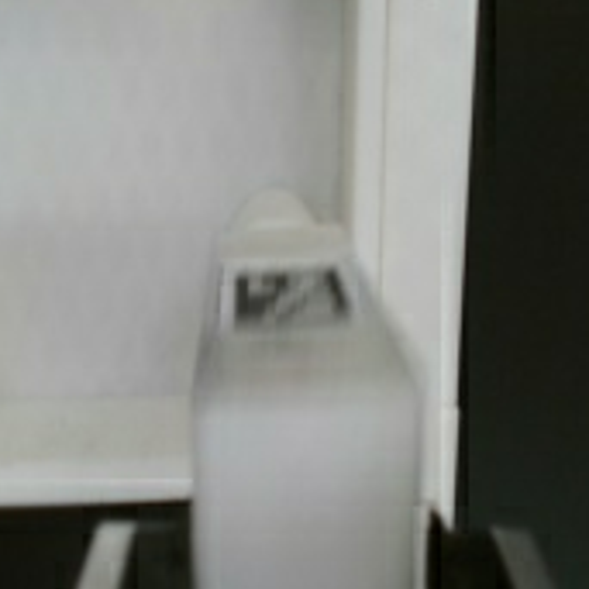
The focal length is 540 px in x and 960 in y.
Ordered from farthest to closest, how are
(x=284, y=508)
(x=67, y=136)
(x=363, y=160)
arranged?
(x=67, y=136) > (x=363, y=160) > (x=284, y=508)

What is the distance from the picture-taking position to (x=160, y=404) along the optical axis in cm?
16.4

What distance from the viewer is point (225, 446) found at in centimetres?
6.5

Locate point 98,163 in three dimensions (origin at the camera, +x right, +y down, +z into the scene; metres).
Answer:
(-0.057, -0.021, 0.156)

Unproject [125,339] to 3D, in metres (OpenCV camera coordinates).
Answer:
(-0.051, 0.008, 0.164)

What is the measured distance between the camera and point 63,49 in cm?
15.1

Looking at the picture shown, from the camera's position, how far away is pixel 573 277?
169 millimetres

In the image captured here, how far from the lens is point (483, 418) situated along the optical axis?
0.175 meters

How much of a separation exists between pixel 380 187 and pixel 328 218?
0.029m

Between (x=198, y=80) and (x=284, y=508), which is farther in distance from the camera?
(x=198, y=80)

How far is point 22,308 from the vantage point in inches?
6.33

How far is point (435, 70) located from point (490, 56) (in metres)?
0.035

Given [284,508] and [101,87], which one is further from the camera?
[101,87]

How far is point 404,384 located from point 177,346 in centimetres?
10.4

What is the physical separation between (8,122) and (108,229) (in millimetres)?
32

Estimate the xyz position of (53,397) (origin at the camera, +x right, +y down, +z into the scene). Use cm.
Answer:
(-7.4, 1.8, 16.5)

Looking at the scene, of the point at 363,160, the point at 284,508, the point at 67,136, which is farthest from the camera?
the point at 67,136

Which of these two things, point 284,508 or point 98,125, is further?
point 98,125

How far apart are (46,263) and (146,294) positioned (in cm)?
2.9

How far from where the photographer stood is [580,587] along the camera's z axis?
186 millimetres

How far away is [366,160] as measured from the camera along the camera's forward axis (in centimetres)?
13.4

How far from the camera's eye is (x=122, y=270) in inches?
6.34

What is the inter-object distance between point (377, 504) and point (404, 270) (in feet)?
0.216
